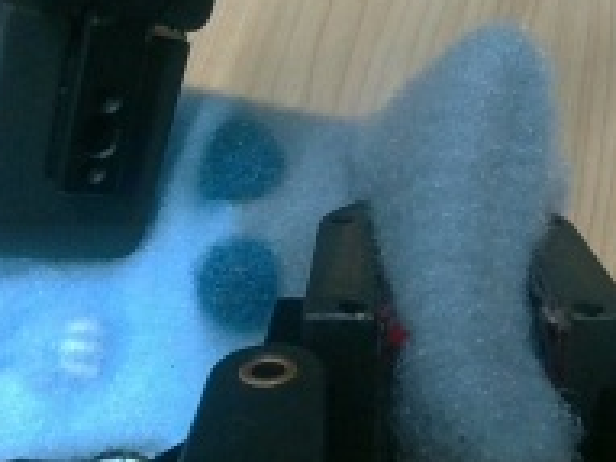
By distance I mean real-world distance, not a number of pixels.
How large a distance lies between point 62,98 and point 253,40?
19.1 centimetres

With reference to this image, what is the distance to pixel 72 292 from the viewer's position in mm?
133

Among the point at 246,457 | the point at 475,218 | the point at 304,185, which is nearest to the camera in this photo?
the point at 246,457

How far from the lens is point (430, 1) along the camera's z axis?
25.6 cm

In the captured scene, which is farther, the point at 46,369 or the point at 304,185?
the point at 46,369

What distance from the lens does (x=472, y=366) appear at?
6.7 cm

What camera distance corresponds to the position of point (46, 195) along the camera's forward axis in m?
0.107

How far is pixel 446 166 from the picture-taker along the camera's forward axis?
8.7 cm

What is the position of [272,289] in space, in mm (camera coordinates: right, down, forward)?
(-5, 9, 104)

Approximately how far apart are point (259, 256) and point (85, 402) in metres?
0.046

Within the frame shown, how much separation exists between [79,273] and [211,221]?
3.8 cm

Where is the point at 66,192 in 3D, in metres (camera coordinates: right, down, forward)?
(-0.034, -0.006, 0.104)

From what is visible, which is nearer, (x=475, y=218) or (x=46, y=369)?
(x=475, y=218)

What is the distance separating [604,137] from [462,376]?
16.5 centimetres

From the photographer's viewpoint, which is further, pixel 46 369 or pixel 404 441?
pixel 46 369

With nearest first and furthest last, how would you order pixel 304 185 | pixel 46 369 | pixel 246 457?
pixel 246 457
pixel 304 185
pixel 46 369

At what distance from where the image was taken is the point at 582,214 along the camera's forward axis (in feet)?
0.657

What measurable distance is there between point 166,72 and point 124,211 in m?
0.023

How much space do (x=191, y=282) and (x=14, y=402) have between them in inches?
2.06

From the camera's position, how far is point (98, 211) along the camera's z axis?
112 mm

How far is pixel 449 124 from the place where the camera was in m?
0.090

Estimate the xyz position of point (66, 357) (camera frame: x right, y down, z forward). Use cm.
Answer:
(-4.5, 2.3, 13.5)

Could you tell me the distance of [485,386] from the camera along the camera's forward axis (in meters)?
0.066
